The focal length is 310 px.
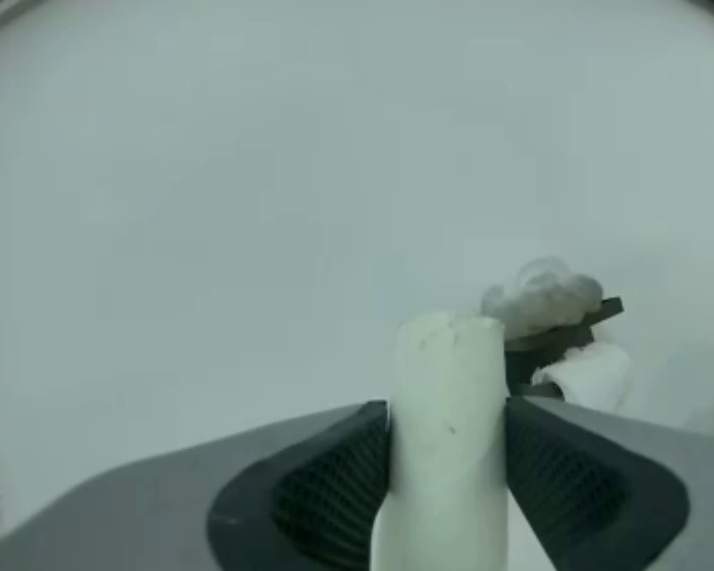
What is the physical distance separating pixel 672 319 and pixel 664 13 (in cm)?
141.2

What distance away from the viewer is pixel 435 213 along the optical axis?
43.9cm

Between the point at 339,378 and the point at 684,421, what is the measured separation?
621 millimetres

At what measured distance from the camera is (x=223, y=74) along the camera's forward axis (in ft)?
1.591

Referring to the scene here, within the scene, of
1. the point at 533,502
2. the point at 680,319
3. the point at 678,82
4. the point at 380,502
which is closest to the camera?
the point at 533,502

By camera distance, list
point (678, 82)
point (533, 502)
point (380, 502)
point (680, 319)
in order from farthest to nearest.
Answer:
point (678, 82)
point (680, 319)
point (380, 502)
point (533, 502)

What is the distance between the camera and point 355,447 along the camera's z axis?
96 mm

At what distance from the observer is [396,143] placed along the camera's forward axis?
0.459 meters

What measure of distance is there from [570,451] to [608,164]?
25.24 inches

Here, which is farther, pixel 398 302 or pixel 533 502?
pixel 398 302

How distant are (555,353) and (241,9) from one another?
2.890 feet

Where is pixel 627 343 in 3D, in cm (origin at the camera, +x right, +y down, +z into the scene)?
(44.1, 11.4, 38.5)

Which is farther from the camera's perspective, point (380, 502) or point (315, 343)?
point (315, 343)

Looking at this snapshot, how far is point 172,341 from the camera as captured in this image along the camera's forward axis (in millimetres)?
410

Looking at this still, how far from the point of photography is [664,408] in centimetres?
35.3

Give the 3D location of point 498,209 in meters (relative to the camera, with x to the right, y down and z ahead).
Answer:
(0.221, -0.121, 0.438)

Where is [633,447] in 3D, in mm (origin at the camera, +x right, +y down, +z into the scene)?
(65, 44, 53)

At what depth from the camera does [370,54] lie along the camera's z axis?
19.39 inches

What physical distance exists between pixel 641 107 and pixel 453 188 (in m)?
0.612

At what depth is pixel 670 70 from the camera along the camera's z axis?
1.631 ft

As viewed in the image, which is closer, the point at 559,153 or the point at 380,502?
the point at 380,502

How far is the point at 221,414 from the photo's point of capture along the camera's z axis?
1.300 ft

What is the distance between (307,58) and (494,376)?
61.1 cm
